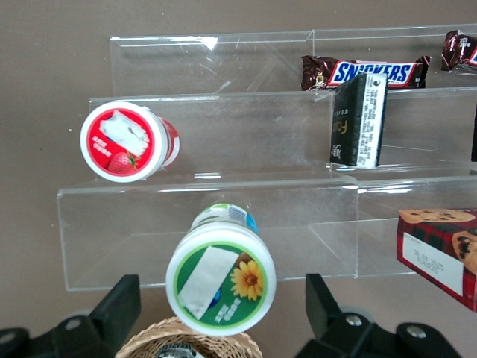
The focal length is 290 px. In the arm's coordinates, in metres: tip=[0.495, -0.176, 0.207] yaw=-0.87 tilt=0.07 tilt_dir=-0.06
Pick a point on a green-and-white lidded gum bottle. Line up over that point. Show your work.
Green-and-white lidded gum bottle: pixel (220, 279)
Where the gripper would land: (223, 278)
Offset right in the picture: about -0.001 m
Offset up in the picture: about 0.005 m
Picture right, in the arm's axes = (cos(yaw), sin(yaw)) = (cos(-0.87), sin(-0.87)) = (0.645, -0.764)
Picture up, in the arm's axes = (-sin(yaw), cos(yaw)) = (0.764, 0.645)
Move = offset right * picture right + offset up * picture up = -0.001 * (0.645, -0.764) + 0.005 * (0.764, 0.645) = (0.003, 0.004) m
Target = tip + move = (0.495, -0.176) + (0.003, 0.004) = (0.498, -0.172) m
Length of the move = sqrt(0.003^2 + 0.004^2) = 0.005 m
Already lined up (within 0.02 m)? 0.005 < 0.02, so yes
